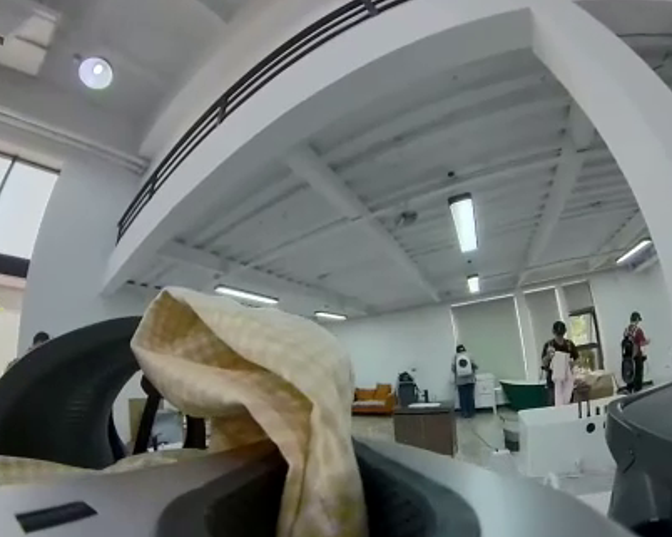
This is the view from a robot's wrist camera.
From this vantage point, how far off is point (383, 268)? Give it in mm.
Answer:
3983 mm
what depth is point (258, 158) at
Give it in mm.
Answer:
1469 mm
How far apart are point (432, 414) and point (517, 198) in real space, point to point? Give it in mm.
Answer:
2824 mm
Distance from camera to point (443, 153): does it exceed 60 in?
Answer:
Yes
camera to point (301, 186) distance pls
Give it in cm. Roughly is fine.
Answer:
216 cm
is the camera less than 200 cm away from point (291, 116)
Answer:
Yes
